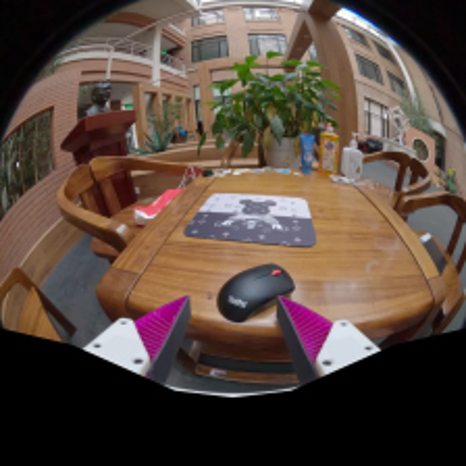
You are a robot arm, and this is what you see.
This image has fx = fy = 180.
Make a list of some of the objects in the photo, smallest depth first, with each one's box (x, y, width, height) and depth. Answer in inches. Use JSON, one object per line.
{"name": "black computer mouse", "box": [216, 264, 79, 58], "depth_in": 7.7}
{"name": "gray mouse pad", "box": [185, 193, 131, 55], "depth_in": 15.3}
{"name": "wooden chair", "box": [56, 156, 135, 106], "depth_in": 16.3}
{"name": "yellow bottle", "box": [318, 123, 21, 54], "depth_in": 21.8}
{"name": "white pump bottle", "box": [341, 133, 23, 48], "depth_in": 22.3}
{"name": "blue tube", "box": [300, 133, 14, 42], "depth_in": 23.2}

